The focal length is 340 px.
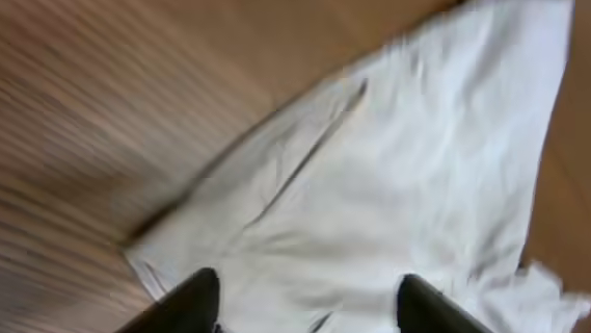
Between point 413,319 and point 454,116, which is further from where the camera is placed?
point 454,116

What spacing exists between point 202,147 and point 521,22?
35.3 cm

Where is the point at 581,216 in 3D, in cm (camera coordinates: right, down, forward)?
(46.5, 8.2, 52.3)

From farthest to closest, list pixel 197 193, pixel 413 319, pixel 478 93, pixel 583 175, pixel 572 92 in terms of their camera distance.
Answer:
pixel 583 175 > pixel 572 92 > pixel 478 93 > pixel 197 193 > pixel 413 319

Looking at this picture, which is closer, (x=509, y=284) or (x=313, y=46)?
(x=313, y=46)

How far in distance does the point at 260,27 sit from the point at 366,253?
194 millimetres

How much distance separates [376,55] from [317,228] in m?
0.149

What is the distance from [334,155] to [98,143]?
0.156m

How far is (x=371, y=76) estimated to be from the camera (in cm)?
27.5

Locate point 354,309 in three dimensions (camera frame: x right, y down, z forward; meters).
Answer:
(0.050, 0.120, 0.280)

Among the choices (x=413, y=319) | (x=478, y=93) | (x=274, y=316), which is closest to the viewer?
(x=413, y=319)

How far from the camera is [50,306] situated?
17.2cm

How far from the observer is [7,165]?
0.527 feet

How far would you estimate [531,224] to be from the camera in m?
0.432

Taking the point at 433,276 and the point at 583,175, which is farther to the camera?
the point at 583,175

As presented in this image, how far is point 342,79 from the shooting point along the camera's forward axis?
260mm

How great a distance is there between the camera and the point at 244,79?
0.219 m

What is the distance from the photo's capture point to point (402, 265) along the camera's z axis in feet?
1.014

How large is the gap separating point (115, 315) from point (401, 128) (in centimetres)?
24.5

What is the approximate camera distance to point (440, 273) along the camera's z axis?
34.0 centimetres

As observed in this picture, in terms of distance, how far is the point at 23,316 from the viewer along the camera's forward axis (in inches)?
6.57

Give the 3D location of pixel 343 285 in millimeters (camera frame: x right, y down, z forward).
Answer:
(39, 97, 273)

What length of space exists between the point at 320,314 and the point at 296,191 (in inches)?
3.96
